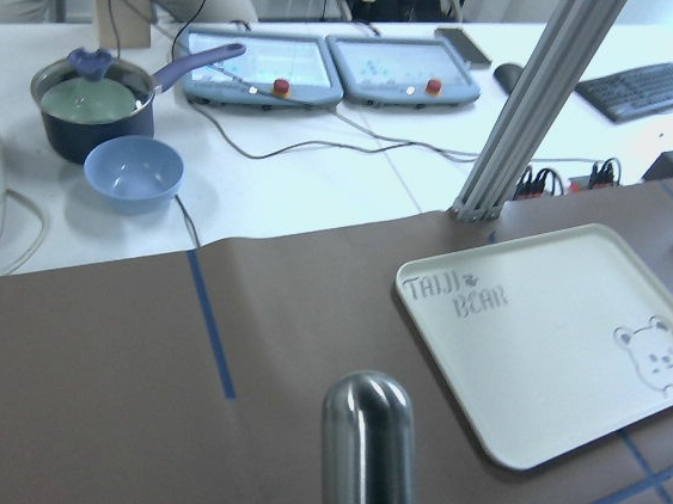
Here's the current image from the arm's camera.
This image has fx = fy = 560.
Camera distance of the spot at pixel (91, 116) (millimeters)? 809
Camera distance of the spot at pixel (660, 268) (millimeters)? 809
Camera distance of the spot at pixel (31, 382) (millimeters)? 503
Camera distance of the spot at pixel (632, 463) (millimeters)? 582
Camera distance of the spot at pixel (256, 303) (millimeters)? 613
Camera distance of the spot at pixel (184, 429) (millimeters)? 504
